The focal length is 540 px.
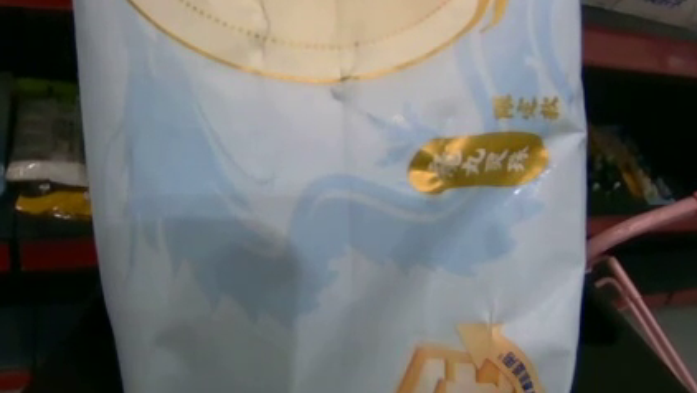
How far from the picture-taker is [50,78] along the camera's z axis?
0.734m

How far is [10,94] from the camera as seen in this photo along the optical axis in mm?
677

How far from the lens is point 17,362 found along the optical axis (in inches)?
35.01

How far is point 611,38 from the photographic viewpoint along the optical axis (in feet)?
2.055

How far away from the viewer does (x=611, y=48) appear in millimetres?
632

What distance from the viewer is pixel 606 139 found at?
48.80 inches

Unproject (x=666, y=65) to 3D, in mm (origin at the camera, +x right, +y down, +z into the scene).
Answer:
(364, -152, 671)

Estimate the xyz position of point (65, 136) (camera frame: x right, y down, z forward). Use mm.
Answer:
(-375, -79, 676)

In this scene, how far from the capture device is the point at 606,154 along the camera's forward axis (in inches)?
48.06

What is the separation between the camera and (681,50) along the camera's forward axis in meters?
0.671

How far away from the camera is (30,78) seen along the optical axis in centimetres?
71.3

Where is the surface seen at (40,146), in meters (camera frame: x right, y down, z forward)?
(-0.395, -0.064, 0.652)
